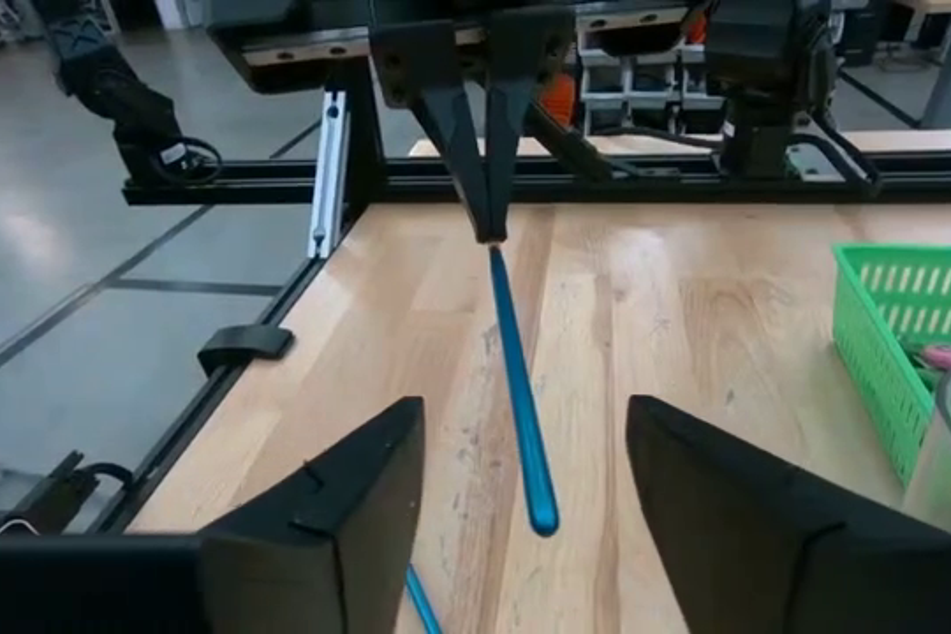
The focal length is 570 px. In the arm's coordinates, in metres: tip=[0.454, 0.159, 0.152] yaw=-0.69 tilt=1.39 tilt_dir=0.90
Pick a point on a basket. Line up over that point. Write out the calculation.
Basket: at (927, 293)
Spot straight below the gripper: below the picture
Offset right in the picture ≈ 0.241 m
Offset up in the picture ≈ 0.200 m
Picture right, in the arm's axes = (cos(yaw), sin(yaw)) = (cos(-0.69), sin(-0.69)) = (0.771, -0.637)
Picture up, in the arm's axes = (-sin(yaw), cos(yaw)) = (0.637, 0.771)
Move = offset right * picture right + offset up * picture up = 0.241 * (0.771, -0.637) + 0.200 * (0.637, 0.771) = (0.313, 0.001) m
Target = tip + move = (0.454, 0.159) + (0.313, 0.001) = (0.767, 0.160) m
Length of the move = sqrt(0.313^2 + 0.001^2) = 0.313 m
Lined up before the move (within 0.02 m)? 0.313 >= 0.02, so no
